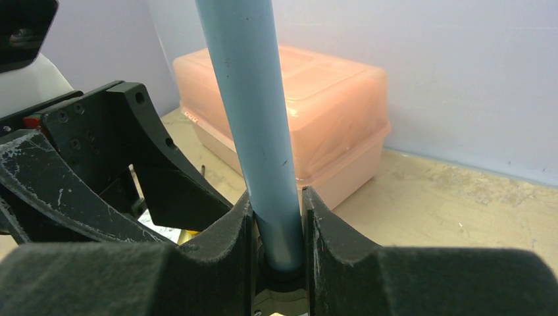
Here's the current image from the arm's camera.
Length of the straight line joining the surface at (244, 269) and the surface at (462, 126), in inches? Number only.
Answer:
22.2
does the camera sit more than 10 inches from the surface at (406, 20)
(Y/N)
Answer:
Y
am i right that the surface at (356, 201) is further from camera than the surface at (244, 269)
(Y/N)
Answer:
Y
